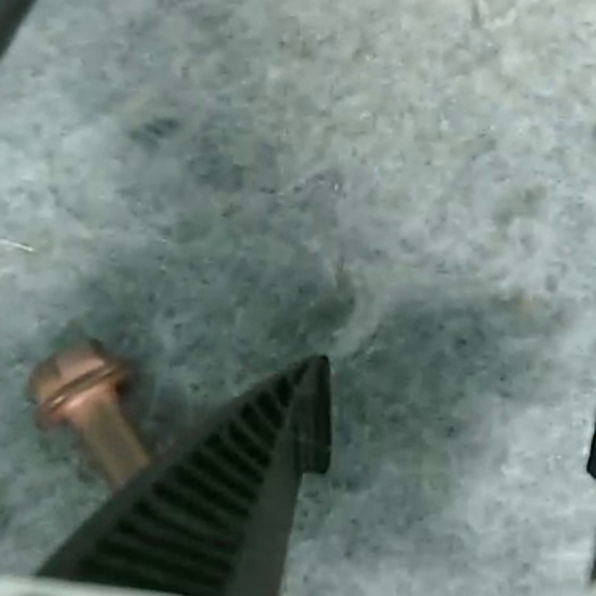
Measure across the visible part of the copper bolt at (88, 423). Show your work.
Physical size ≈ 2.4 cm
Opposite edges: (68, 350), (102, 471)
Size in the image = √((102 - 68)² + (471 - 350)²) = 126 px
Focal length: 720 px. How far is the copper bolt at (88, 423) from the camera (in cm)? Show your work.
Depth = focal length · physical size / size in the image = 720 · 2.4 / 126 = 13.7 cm
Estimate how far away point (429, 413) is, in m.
0.15
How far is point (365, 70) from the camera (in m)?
0.17
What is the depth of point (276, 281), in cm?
15.5
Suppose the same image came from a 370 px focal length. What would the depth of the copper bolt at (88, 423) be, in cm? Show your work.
Depth = focal length · physical size / size in the image = 370 · 2.4 / 126 = 7.0 cm
